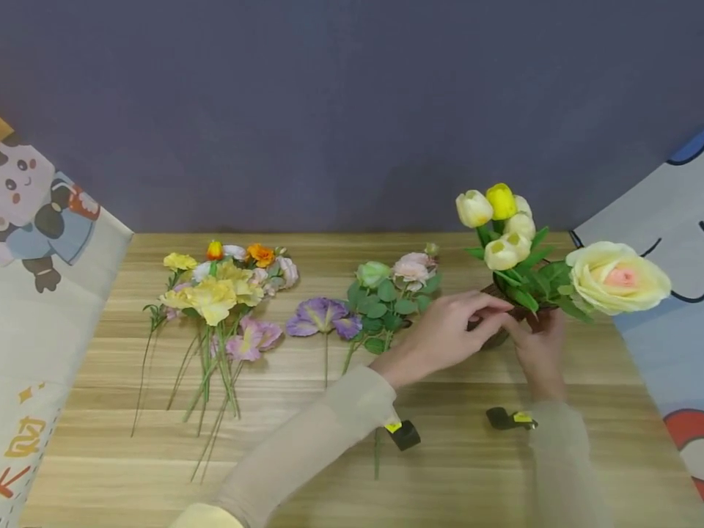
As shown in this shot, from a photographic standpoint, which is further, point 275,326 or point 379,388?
point 275,326

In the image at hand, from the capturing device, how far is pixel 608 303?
36.1 cm

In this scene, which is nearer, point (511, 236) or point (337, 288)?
point (511, 236)

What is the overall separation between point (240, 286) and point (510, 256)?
43.1 cm

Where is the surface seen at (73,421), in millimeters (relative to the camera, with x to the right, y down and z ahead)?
(-471, 298, 528)

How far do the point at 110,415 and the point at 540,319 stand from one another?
718 mm

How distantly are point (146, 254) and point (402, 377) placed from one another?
0.63 meters

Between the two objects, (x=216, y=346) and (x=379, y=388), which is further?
(x=216, y=346)

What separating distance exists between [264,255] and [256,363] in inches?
9.19

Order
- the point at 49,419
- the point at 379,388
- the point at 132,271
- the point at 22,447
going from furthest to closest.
the point at 132,271, the point at 49,419, the point at 22,447, the point at 379,388

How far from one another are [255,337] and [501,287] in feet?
1.32

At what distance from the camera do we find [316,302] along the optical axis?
646 mm

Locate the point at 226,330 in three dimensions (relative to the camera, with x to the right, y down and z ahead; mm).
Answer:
(-239, 141, 626)

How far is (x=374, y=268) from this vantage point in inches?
26.53

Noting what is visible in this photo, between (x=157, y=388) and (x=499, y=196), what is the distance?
625 mm

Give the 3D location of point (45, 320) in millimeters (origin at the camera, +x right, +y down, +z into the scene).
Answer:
(-508, 106, 514)

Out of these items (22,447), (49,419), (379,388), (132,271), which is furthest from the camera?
(132,271)

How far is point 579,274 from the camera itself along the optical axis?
0.37m

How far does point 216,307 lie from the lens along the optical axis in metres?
0.56

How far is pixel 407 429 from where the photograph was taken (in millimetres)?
383

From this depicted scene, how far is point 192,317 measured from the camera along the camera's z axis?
0.63 metres

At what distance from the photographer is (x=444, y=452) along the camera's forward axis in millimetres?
562

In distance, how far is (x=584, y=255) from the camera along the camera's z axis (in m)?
0.37
